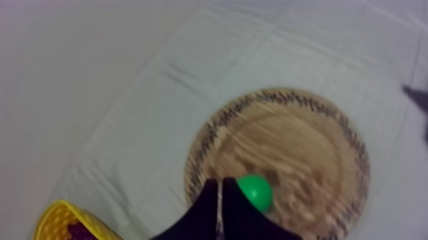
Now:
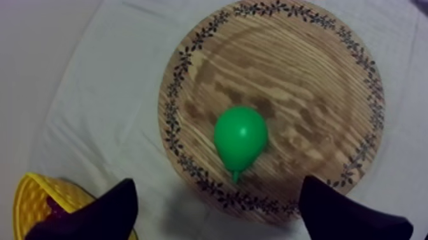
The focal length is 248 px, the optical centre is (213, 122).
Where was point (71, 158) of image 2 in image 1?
[96, 196]
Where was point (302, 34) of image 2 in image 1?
[308, 121]
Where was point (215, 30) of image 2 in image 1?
[240, 112]
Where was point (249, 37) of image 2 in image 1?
[266, 120]
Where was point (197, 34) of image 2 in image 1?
[225, 113]
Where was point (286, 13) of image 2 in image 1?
[299, 103]
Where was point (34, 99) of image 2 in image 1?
[74, 137]
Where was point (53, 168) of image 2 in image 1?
[75, 200]
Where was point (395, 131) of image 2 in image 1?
[377, 200]
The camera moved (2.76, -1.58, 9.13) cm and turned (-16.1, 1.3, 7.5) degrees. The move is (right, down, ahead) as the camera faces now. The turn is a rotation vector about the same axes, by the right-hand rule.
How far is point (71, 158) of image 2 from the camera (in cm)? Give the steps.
Match in image 1: (96, 196)
Lens distortion: too large to triangulate
Depth by eye ≈ 46.1 cm
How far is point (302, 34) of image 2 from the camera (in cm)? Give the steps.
Match in image 1: (308, 121)
Lens distortion: too large to triangulate
Depth by eye ≈ 33.8 cm
